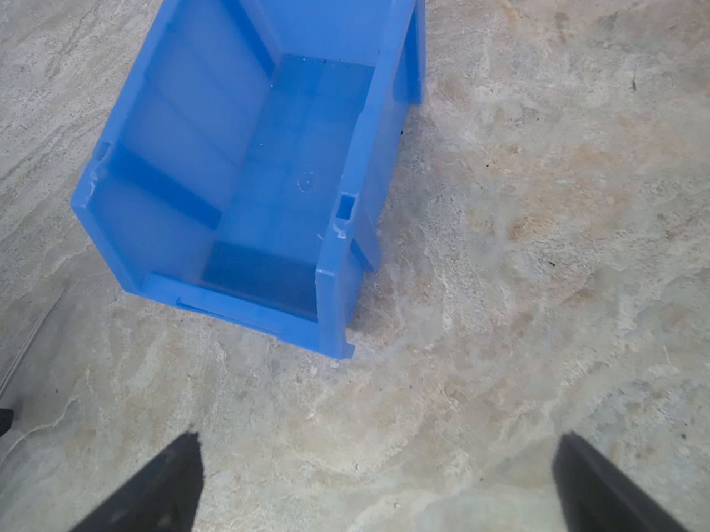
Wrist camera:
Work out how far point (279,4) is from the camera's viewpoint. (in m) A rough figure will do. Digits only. 0.28
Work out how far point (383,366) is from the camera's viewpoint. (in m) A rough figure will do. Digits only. 0.27
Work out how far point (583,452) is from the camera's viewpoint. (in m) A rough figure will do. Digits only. 0.08
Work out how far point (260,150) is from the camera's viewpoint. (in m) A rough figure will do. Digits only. 0.32
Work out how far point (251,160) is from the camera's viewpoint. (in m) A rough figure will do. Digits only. 0.32
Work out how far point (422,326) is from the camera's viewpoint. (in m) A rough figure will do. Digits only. 0.27
